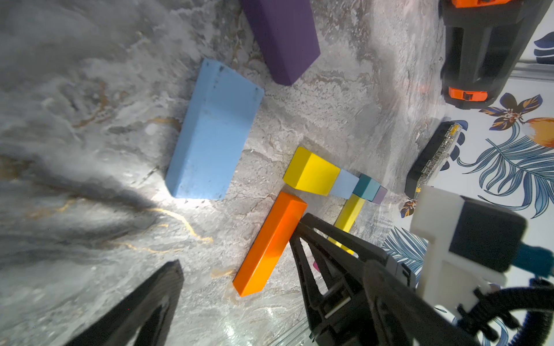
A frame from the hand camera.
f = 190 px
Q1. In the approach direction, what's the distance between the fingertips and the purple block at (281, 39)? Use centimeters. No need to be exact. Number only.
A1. 5

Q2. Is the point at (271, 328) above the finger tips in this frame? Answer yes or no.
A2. No

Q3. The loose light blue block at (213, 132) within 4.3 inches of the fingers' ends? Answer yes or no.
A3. Yes

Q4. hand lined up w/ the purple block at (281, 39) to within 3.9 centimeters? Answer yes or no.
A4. No

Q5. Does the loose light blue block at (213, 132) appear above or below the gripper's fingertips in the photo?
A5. Above

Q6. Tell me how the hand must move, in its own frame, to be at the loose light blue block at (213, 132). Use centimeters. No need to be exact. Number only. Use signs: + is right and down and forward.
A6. -3, -6, 2

